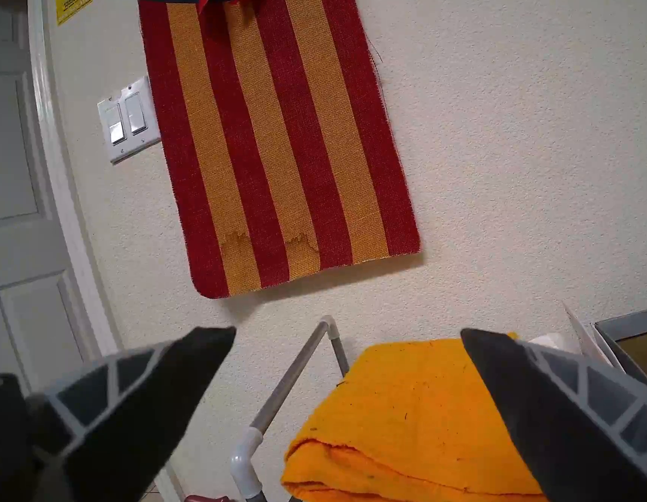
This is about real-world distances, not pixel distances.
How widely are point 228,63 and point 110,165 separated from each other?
272 mm

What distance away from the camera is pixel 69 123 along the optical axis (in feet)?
2.041

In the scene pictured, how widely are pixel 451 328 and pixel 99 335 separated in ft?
1.983

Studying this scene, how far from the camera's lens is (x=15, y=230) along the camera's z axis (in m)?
1.146

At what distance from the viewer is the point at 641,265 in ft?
1.367

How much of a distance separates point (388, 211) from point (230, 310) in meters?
0.290

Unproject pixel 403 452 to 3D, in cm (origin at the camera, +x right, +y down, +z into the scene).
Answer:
(4.8, 12.3, 21.5)

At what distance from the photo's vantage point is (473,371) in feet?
0.961

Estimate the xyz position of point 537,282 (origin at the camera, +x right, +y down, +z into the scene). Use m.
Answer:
(0.282, 0.043, 0.456)

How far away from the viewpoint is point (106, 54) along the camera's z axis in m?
0.586

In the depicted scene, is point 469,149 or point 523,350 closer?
point 523,350

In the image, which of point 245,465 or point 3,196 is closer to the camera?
point 245,465

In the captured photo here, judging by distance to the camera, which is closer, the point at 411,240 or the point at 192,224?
the point at 411,240

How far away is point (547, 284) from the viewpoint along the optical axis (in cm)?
45.3

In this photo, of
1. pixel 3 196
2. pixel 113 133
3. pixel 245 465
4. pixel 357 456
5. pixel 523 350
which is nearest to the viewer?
pixel 523 350

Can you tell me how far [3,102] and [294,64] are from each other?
1.336m

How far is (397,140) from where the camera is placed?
48.2 centimetres

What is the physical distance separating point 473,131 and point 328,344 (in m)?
0.362

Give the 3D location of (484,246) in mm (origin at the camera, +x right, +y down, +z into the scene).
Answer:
(213, -5, 469)

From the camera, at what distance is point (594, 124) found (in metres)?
0.412

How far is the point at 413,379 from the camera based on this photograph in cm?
30.1

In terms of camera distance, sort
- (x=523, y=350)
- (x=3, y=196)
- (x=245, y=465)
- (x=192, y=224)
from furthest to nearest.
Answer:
1. (x=3, y=196)
2. (x=192, y=224)
3. (x=245, y=465)
4. (x=523, y=350)

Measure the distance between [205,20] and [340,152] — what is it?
29.9cm
